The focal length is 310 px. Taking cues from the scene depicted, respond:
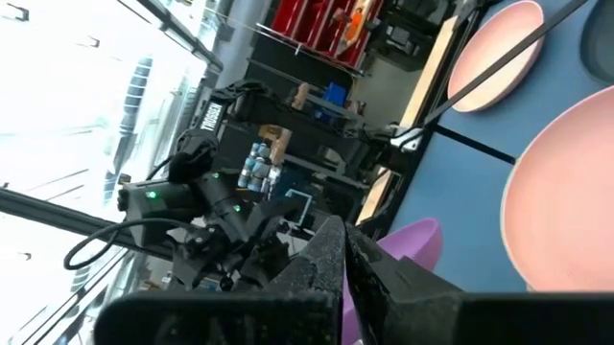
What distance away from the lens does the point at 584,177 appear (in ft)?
0.950

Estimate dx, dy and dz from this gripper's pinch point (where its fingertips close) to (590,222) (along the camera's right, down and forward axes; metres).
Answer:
(0.241, 0.025, 0.164)

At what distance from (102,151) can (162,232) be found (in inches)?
158.32

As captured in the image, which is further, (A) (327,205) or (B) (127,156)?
(B) (127,156)

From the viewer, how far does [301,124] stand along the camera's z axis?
0.647m

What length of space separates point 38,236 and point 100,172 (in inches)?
35.56

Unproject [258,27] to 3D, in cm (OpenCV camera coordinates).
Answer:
(-66.2, -197.4, 416.3)

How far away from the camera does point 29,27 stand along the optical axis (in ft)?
8.551

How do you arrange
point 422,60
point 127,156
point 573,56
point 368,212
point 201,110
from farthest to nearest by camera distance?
point 127,156
point 422,60
point 368,212
point 201,110
point 573,56

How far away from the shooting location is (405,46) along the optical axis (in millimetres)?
2758

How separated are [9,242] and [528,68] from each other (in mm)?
3985

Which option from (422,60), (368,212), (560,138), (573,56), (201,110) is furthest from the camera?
(422,60)

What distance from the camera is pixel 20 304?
3.088 metres

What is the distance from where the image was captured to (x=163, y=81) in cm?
405.7

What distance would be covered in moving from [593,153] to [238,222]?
1.183 ft

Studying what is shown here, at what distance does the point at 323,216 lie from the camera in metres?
2.935

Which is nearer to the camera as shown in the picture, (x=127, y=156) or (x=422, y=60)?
(x=422, y=60)

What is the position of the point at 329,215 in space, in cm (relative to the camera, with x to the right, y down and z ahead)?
(20.6, 39.0, 294.6)

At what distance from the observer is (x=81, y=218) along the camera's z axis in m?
0.612

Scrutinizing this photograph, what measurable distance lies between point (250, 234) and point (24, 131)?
362.4cm

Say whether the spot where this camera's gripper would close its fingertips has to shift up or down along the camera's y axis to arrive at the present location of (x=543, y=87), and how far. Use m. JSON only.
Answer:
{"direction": "up", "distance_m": 0.139}

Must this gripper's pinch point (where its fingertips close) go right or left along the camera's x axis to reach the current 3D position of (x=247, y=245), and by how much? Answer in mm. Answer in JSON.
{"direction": "left", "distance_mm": 77}

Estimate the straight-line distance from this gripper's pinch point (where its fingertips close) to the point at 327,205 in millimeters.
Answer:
2900

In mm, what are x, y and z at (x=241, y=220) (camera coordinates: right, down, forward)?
(-76, 54, 357)

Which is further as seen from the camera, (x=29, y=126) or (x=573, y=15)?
(x=29, y=126)

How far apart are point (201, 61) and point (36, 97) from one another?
1.968 metres

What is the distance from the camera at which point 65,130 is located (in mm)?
3224
